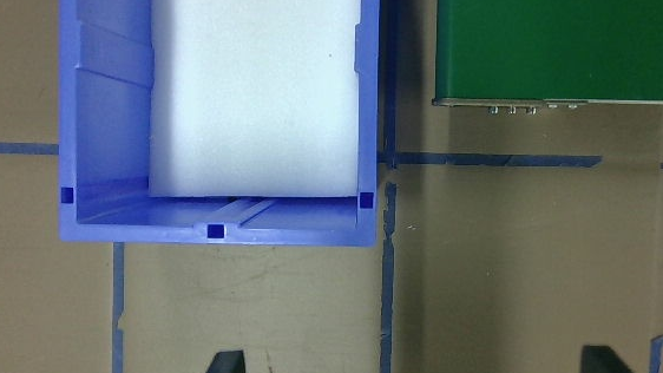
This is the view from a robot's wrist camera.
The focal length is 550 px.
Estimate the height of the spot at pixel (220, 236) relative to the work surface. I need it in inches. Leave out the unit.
5.5

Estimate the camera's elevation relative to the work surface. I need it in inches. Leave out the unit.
18.9

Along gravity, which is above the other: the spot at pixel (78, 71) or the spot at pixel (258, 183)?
spot at pixel (78, 71)

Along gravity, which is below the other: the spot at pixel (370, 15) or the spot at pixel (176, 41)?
spot at pixel (176, 41)

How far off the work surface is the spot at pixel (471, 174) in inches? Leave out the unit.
0.0

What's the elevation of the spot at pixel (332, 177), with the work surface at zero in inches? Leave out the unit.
1.3

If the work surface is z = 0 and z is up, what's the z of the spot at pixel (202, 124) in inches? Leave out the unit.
1.3

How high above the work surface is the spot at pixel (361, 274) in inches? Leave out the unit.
0.0

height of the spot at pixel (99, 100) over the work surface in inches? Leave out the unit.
4.3

